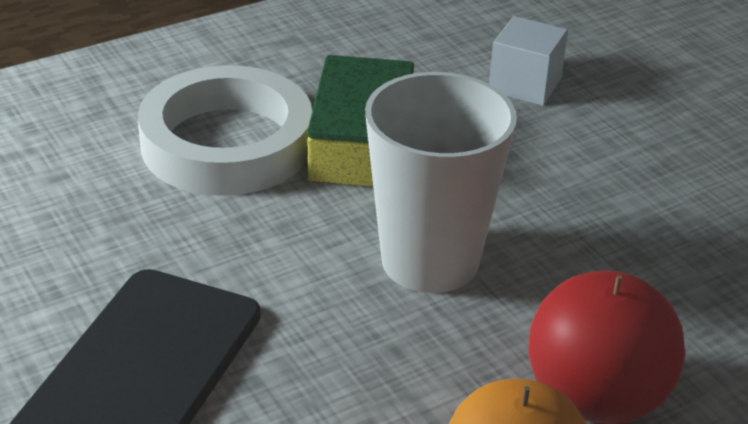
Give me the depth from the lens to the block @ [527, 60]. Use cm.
Roughly 84.5 cm
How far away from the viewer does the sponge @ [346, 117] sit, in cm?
Roughly 77.5 cm
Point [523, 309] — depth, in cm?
Roughly 70.5 cm
